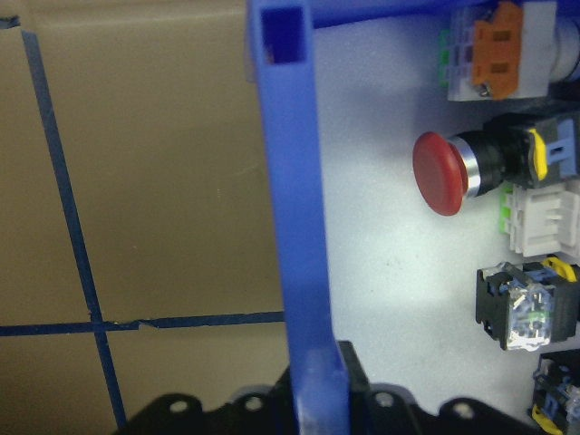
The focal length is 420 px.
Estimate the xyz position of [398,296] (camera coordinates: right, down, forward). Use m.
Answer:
(0.055, 0.042, 0.220)

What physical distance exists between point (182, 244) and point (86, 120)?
4.53 inches

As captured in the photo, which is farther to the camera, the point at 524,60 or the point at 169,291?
the point at 169,291

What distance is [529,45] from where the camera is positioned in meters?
0.153

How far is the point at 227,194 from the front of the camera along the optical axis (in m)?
0.321

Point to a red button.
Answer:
[439,172]

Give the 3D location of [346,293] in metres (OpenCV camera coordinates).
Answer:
(0.027, 0.040, 0.217)

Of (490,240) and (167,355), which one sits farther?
(167,355)

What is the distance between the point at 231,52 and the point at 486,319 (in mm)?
231

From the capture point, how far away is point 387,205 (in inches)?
7.96

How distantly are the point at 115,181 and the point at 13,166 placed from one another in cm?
7.7

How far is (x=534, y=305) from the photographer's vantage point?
192 millimetres

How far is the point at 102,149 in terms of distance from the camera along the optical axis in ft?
1.021

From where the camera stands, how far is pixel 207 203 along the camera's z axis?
0.323 metres

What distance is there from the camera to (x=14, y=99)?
0.300 metres

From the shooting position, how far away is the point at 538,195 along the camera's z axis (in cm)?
18.0

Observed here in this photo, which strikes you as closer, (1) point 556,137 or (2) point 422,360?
(1) point 556,137

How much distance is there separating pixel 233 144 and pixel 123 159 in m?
0.083
